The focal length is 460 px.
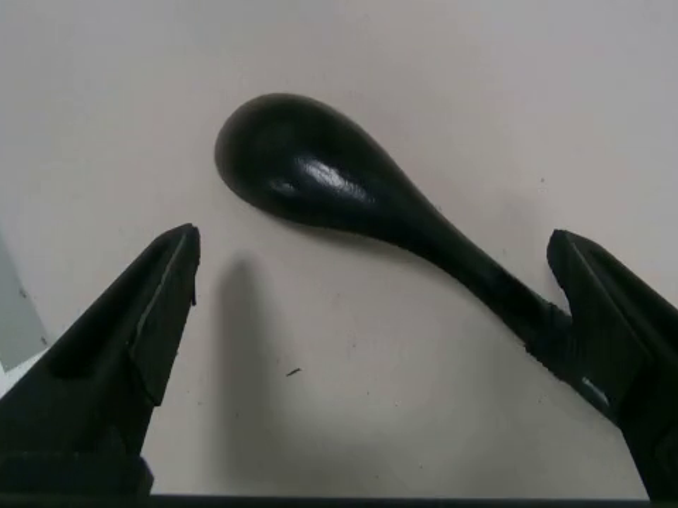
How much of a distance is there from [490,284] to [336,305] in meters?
0.052

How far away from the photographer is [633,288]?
97 mm

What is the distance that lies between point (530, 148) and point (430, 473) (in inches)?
4.93

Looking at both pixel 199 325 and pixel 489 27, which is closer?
pixel 199 325

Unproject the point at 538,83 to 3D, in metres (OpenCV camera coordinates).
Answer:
(0.083, -0.070, 0.190)

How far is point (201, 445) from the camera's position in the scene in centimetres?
14.7

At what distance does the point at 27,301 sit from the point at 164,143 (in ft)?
0.236

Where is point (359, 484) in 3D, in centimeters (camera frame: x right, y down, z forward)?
(0.7, 7.3, 14.6)

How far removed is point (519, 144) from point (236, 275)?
0.392 ft

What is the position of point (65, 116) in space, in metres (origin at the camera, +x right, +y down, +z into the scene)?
(-0.102, -0.052, 0.174)

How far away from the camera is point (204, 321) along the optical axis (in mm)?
157

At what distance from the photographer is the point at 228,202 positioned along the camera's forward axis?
16.8 centimetres

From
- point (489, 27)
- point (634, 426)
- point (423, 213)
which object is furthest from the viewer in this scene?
point (489, 27)

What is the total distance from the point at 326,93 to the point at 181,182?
0.215 feet

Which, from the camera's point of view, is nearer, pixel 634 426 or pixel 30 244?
pixel 634 426

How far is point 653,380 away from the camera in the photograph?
0.083 metres

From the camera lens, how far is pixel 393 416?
0.152 meters

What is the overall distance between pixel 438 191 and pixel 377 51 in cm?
6.5

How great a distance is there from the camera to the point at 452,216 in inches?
6.75

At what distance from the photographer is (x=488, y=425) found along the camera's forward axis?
0.153 metres

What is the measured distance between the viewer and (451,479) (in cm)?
14.8

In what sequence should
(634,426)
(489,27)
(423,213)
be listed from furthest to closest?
(489,27), (423,213), (634,426)

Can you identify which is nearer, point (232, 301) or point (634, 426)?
point (634, 426)
